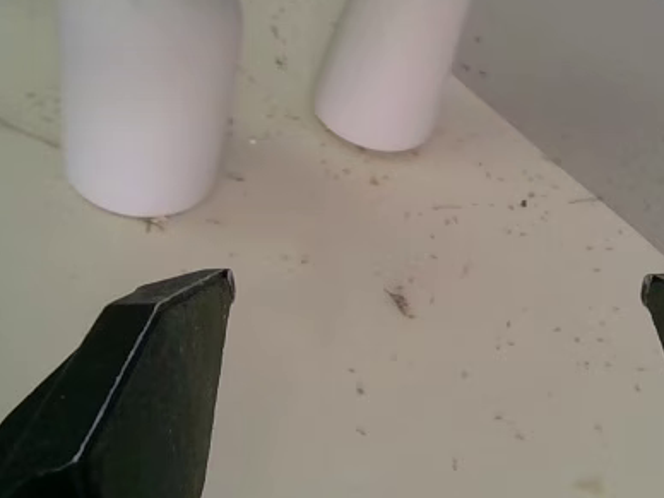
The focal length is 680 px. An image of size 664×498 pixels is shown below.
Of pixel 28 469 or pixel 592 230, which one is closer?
pixel 28 469

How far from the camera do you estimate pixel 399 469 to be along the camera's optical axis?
27.7 cm

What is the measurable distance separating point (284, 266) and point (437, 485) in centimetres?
12.3

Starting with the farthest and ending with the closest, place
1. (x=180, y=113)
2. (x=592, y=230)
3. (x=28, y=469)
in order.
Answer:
(x=592, y=230), (x=180, y=113), (x=28, y=469)

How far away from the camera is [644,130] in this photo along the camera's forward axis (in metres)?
0.52

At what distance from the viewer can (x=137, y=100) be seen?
0.28 meters

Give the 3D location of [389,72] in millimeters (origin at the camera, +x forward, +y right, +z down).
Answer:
(375, 33, -99)

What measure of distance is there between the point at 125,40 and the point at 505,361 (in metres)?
0.22

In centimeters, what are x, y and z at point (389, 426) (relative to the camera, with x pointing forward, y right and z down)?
(29.0, 2.5, 7.6)

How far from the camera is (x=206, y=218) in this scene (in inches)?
13.40

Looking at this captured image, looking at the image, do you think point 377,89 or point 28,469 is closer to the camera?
point 28,469

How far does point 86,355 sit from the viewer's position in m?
0.07

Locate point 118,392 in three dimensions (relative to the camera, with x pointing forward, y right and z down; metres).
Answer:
(0.067, -0.020, 0.014)

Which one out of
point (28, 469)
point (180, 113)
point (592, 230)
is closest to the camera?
point (28, 469)

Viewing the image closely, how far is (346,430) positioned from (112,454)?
22.7 centimetres

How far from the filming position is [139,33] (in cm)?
26.5

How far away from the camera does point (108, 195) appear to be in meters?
0.32

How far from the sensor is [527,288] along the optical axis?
36.7cm

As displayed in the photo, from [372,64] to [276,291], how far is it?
0.466ft

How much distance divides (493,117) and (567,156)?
0.194ft

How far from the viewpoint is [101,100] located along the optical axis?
0.29m

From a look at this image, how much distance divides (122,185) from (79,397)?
0.847 feet

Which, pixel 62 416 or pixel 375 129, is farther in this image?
pixel 375 129
